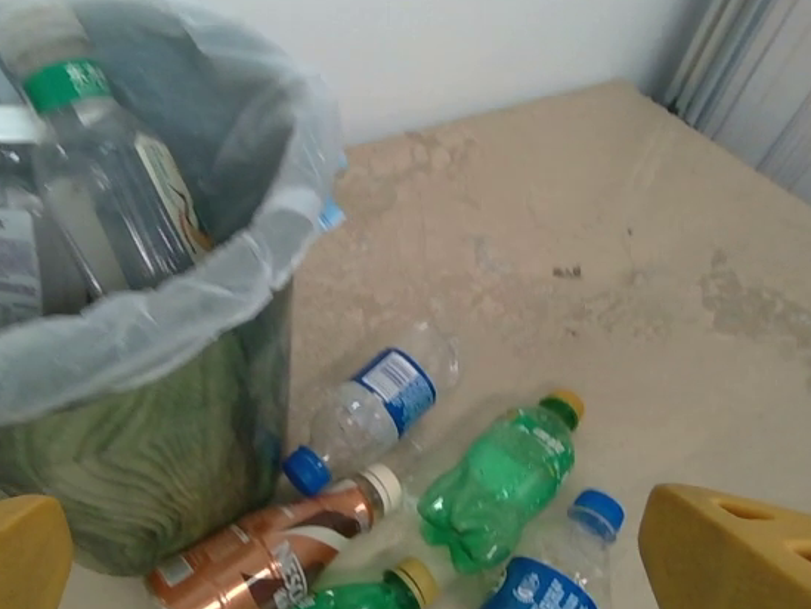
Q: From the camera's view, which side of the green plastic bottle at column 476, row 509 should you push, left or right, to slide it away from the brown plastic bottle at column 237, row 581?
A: Left.
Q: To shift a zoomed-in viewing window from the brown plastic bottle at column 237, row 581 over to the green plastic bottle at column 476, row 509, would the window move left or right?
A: Right.
